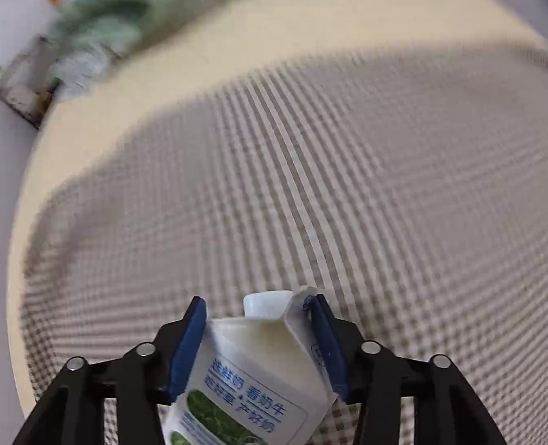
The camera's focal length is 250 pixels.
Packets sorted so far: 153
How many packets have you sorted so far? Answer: 153 packets
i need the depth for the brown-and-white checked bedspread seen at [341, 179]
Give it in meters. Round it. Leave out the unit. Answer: 0.21
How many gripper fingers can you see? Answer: Two
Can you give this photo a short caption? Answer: Gripper holding a white packet over checked cloth
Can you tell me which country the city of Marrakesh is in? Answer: Marrakesh is in Morocco.
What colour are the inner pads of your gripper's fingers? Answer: The inner pads of the gripper's fingers are dark blue.
